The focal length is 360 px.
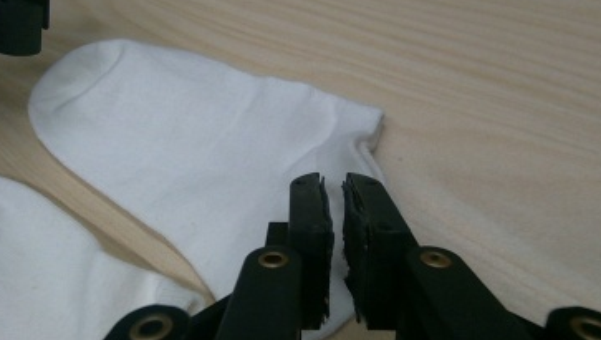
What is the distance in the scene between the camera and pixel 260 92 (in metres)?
0.157

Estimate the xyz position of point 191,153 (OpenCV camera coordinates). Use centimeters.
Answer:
(-4.6, -0.7, 15.0)

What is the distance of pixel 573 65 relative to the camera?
0.143 meters

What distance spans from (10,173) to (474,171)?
198 millimetres

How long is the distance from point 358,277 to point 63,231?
11.9 centimetres

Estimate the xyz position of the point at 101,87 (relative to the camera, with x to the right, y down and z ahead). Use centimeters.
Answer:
(-9.7, -4.0, 17.5)

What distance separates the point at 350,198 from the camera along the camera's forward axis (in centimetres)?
8.8

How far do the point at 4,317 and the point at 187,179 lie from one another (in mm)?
79

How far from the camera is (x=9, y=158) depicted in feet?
0.552

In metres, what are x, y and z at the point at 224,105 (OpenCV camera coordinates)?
(-0.033, -0.028, 0.158)

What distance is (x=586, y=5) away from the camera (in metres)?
0.157

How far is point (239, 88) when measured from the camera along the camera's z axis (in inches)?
6.32

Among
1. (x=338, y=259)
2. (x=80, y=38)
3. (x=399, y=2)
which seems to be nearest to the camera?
(x=338, y=259)

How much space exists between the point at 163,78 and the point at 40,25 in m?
0.053

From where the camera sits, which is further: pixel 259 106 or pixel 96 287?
pixel 259 106

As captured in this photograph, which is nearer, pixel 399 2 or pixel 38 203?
pixel 38 203

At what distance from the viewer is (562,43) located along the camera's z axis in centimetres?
14.9

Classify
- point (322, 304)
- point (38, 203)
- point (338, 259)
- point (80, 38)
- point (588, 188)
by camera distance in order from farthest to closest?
point (80, 38) > point (38, 203) > point (588, 188) > point (338, 259) > point (322, 304)

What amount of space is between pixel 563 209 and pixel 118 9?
240 millimetres

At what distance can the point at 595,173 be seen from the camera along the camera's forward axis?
0.395 ft

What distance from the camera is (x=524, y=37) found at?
0.154 m

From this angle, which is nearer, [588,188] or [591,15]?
[588,188]

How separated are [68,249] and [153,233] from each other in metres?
0.031
